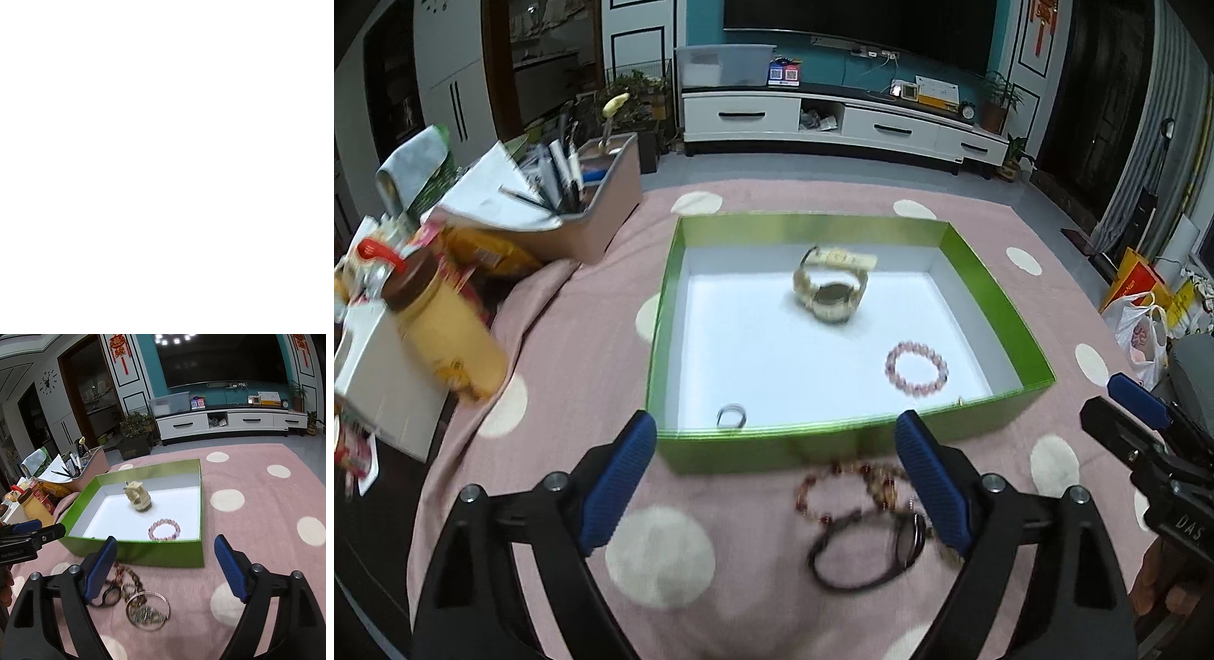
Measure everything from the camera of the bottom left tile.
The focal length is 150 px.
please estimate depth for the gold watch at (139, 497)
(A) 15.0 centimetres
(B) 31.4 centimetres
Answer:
(B) 31.4 centimetres
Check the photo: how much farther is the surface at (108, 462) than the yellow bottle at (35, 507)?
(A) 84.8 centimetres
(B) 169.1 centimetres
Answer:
(B) 169.1 centimetres
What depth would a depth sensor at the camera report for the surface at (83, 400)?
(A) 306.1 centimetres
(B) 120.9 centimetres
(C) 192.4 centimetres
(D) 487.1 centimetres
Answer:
(A) 306.1 centimetres
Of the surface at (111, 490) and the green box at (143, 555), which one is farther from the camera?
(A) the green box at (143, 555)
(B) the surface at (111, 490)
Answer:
(B) the surface at (111, 490)
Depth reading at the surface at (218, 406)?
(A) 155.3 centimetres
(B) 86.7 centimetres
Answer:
(A) 155.3 centimetres
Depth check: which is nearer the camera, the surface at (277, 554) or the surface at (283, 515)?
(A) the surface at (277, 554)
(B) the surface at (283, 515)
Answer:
(A) the surface at (277, 554)
